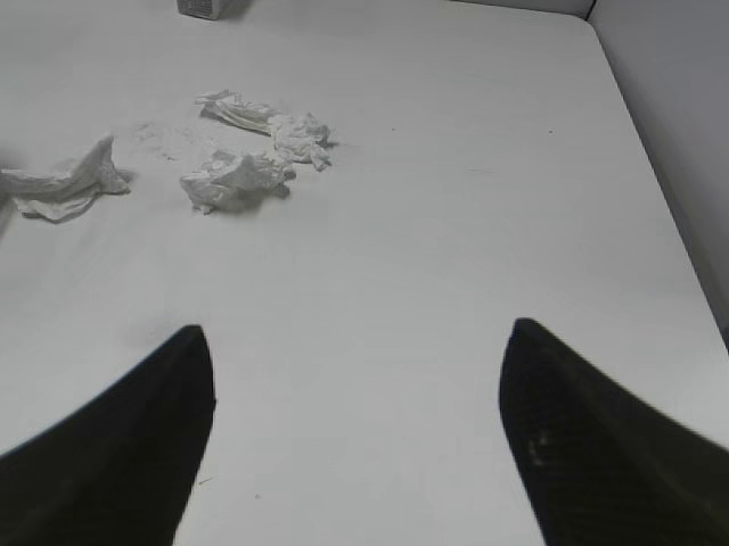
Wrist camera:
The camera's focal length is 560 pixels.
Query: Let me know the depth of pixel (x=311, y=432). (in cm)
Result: Around 30.8 cm.
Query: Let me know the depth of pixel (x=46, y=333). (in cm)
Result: Around 32.6 cm.
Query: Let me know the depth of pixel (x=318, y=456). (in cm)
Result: Around 30.0 cm.
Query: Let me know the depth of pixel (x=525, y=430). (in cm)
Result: Around 10.9 cm.
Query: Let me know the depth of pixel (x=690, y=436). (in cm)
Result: Around 7.8 cm.
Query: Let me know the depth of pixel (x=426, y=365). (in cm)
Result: Around 34.1 cm.
